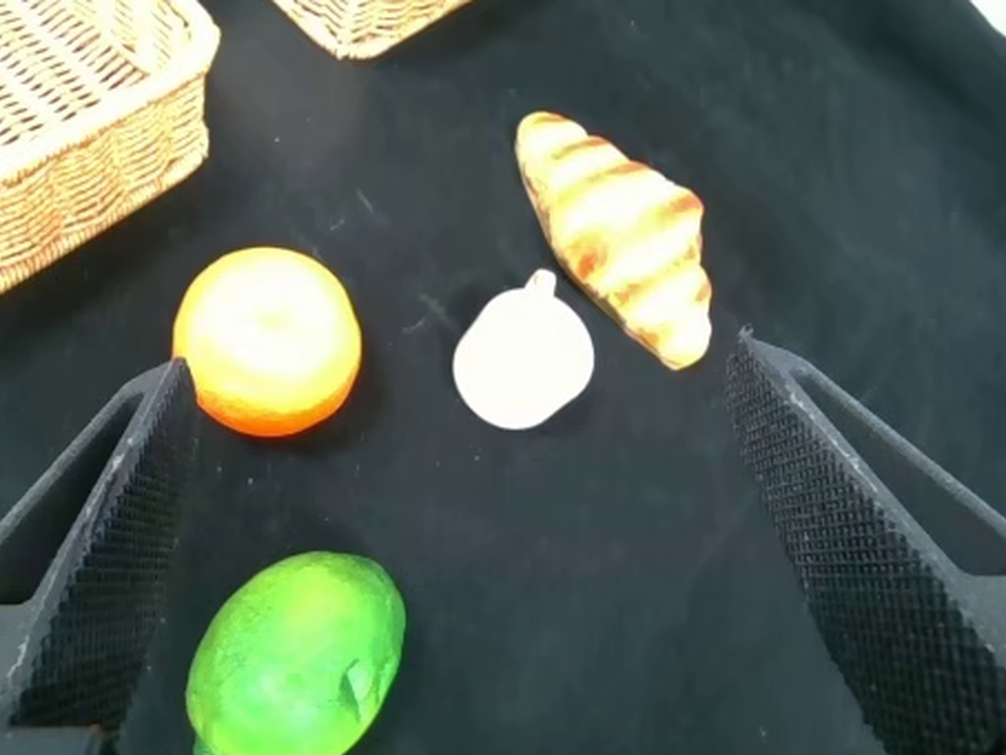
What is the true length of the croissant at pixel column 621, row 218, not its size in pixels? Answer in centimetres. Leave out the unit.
14.1

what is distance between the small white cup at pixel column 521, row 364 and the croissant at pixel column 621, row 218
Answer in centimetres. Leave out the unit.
10.2

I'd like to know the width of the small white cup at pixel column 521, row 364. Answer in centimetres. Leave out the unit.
6.1

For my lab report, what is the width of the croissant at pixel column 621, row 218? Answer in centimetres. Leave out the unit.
6.6

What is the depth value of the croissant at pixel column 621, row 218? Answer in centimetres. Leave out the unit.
34.8

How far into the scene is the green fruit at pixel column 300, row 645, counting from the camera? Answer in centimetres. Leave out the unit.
22.0

